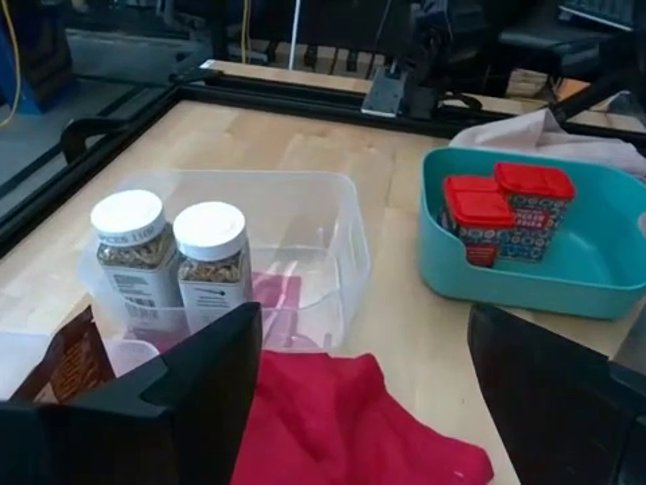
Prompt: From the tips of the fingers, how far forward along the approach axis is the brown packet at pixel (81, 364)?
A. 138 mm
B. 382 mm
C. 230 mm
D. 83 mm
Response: D.

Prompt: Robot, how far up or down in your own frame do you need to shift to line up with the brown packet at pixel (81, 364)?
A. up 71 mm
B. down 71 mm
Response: B.

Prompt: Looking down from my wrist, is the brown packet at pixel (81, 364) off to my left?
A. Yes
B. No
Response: A.

